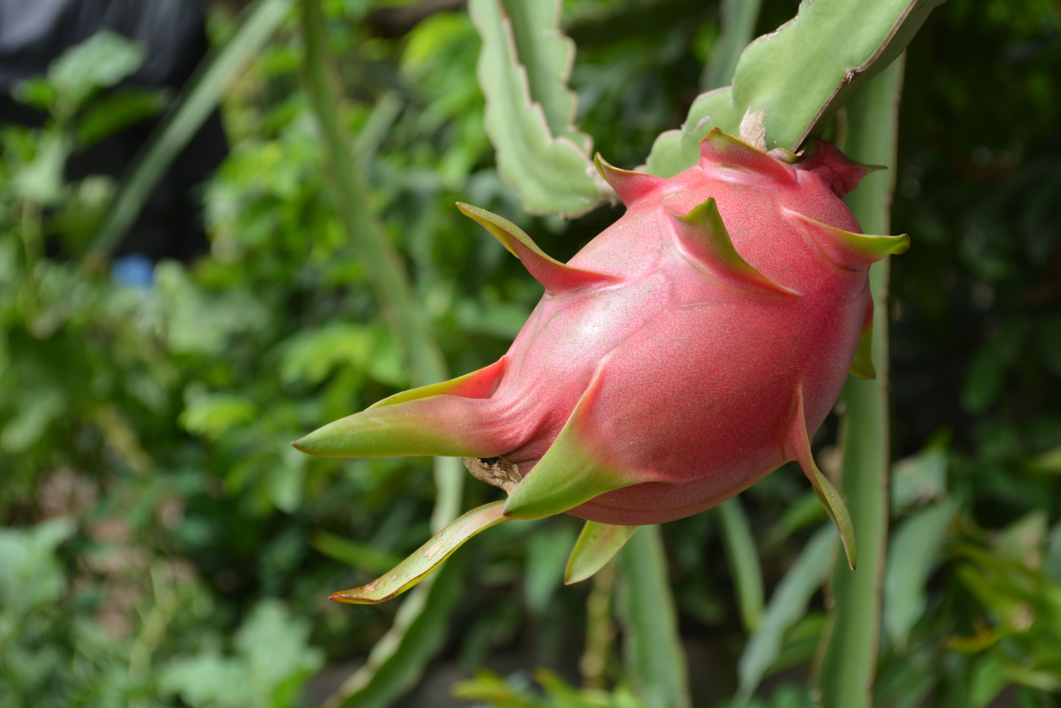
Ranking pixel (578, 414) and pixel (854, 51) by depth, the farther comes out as pixel (854, 51).
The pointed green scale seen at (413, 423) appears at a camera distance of 0.26 m.
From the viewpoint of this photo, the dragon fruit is 0.25 m away.
